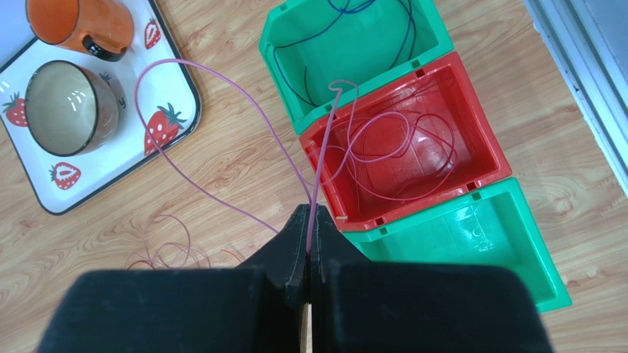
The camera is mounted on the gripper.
viewer distance to the spot at <41, 25> (meters): 0.401
camera depth of the spot at <36, 154> (meters): 0.532
camera range to the spot at <175, 195> (meters): 0.467
viewer distance to the spot at <505, 25> (meters): 0.330
dist the spot at <614, 188> to the spot at <41, 25> (meters): 0.688
